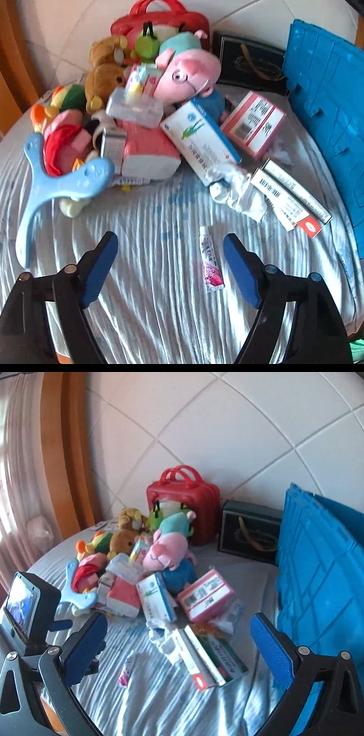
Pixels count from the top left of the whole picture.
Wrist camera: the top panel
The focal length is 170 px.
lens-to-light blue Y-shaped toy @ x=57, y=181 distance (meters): 0.201
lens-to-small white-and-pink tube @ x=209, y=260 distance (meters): 0.213
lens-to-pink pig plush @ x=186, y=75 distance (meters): 0.234
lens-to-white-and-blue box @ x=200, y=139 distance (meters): 0.253
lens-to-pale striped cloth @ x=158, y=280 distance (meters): 0.197
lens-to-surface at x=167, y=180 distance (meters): 0.280
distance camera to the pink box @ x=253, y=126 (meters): 0.274
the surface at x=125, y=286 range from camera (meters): 0.188
